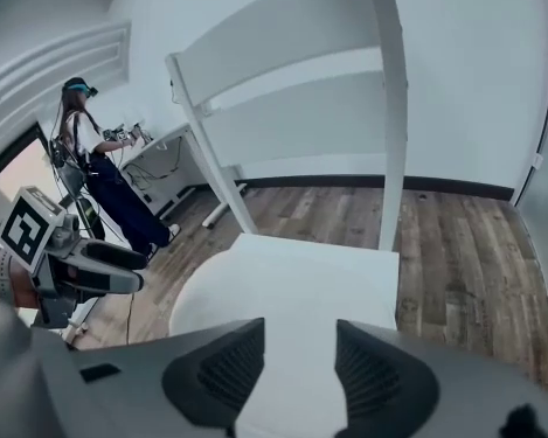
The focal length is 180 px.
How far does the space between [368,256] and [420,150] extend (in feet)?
3.386

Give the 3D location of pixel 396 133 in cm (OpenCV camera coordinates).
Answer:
(15.3, -11.4, 18.4)

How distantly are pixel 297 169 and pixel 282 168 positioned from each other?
144 millimetres

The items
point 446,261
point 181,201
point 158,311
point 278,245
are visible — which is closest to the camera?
point 278,245

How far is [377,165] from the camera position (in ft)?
3.500

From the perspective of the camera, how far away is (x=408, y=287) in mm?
577

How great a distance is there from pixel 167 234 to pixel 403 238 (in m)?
1.905

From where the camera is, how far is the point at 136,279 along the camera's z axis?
18.9 cm

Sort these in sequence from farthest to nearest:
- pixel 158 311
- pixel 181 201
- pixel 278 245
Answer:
pixel 181 201
pixel 158 311
pixel 278 245

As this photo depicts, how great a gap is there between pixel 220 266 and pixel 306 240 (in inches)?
28.26

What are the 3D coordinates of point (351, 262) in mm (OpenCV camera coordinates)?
(147, 82, 309)

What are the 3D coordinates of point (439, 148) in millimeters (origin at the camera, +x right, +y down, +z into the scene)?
(980, -454, 766)

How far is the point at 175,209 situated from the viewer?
7.564 ft

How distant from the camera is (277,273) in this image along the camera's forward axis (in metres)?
0.326

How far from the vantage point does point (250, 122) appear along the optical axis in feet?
0.937

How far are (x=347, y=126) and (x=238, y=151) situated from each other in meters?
0.203

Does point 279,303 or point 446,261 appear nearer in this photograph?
point 279,303

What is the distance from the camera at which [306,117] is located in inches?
9.42

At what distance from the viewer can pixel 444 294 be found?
1.575 ft

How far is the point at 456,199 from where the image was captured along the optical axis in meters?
0.787

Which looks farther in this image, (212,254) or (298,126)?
(212,254)

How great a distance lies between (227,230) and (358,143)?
4.371ft
